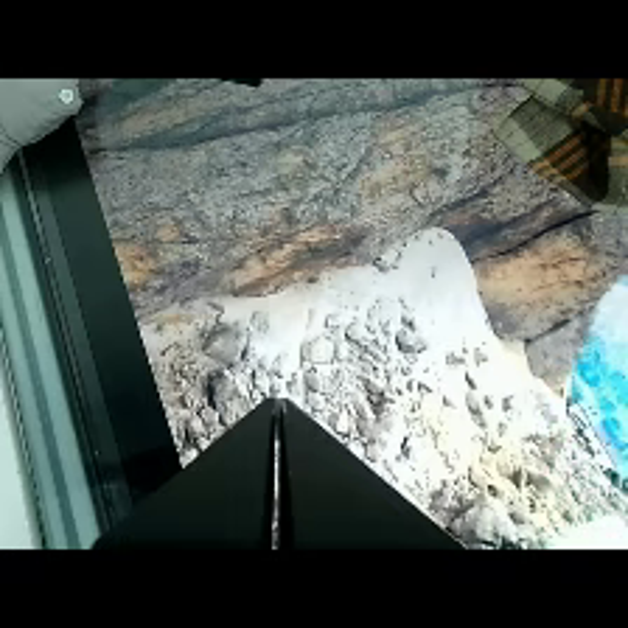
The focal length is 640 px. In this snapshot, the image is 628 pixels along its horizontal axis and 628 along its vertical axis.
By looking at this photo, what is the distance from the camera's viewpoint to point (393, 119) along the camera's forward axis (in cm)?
58.3

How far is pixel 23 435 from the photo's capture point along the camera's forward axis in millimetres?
491

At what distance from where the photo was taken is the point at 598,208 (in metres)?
0.511

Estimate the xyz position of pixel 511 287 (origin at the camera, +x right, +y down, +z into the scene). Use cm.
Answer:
(18.3, -4.6, 49.2)

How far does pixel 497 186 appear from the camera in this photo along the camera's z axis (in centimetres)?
53.5

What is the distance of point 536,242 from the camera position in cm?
50.8

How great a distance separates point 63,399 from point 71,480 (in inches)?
2.68

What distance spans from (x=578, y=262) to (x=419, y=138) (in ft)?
0.576

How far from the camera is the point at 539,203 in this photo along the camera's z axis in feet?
1.713

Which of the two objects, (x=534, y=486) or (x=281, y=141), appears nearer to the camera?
(x=534, y=486)

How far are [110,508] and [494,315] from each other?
1.036 ft

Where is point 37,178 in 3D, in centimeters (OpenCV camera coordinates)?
(-21.9, -15.9, 60.2)

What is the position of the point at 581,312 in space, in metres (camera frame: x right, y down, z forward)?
(0.229, -0.026, 0.477)

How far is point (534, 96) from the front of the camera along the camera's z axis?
1.749 feet

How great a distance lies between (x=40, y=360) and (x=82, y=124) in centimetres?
24.9

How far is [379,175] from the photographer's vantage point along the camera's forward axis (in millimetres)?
558

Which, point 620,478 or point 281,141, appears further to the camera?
point 281,141

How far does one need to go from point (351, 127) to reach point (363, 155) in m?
0.035

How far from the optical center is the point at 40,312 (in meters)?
0.539

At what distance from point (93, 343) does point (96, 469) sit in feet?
0.350
